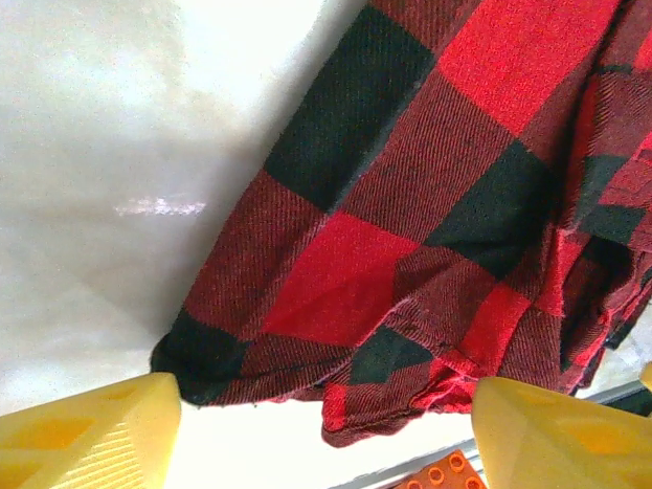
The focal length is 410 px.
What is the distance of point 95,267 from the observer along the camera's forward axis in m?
0.095

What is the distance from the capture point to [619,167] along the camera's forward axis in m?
0.118

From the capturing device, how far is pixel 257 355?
0.371ft

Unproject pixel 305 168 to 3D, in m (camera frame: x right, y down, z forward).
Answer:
(-0.005, -0.017, 0.092)

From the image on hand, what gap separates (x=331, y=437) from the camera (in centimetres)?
14.6

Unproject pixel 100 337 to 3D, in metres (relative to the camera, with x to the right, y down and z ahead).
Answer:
(-0.058, 0.024, 0.106)

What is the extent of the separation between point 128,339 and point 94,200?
0.138ft

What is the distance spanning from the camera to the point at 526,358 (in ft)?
0.411

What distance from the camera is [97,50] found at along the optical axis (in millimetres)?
73

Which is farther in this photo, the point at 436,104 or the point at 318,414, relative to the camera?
the point at 318,414

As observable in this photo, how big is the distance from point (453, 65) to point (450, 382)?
0.117m

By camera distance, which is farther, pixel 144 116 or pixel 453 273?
pixel 453 273

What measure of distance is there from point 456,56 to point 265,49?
42 millimetres

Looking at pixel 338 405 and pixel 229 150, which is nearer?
pixel 229 150

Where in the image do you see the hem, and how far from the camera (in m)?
(251, 391), 0.112 m

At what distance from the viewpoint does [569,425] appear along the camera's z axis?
0.070 meters

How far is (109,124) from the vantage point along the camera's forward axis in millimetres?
80
